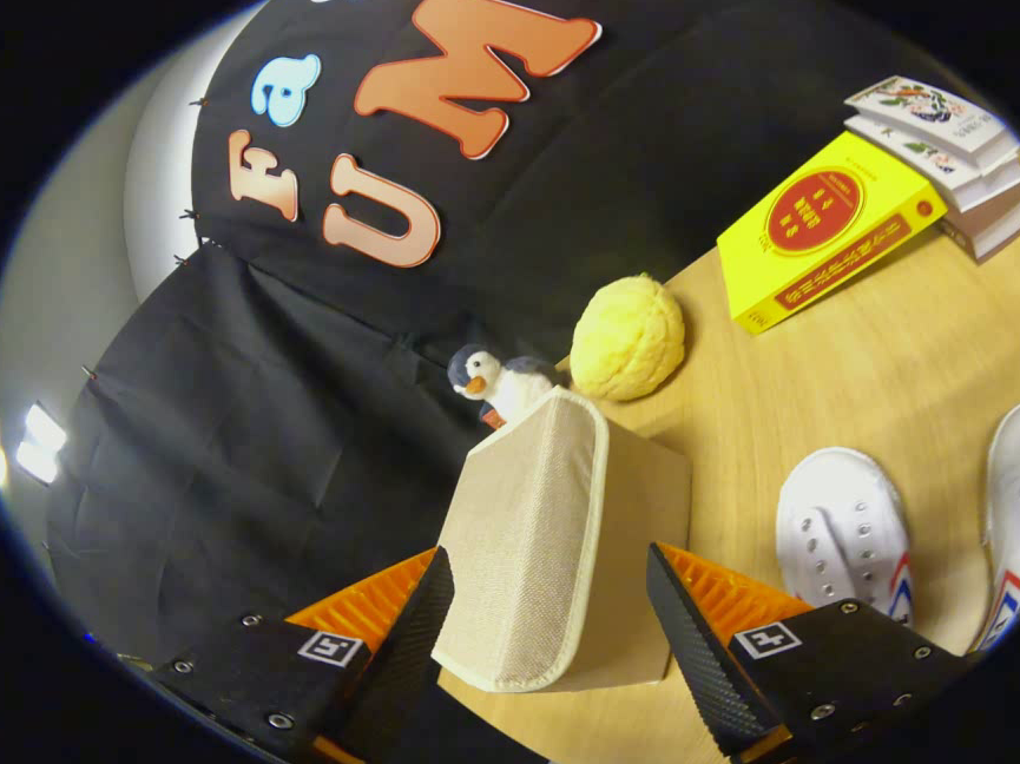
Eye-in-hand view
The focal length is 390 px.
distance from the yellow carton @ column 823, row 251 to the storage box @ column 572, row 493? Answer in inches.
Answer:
12.8
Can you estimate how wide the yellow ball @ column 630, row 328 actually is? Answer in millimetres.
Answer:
135
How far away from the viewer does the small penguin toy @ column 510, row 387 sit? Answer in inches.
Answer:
26.0
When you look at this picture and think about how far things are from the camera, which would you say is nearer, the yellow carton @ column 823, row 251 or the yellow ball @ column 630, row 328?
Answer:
yellow carton
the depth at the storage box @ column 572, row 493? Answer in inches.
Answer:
10.2
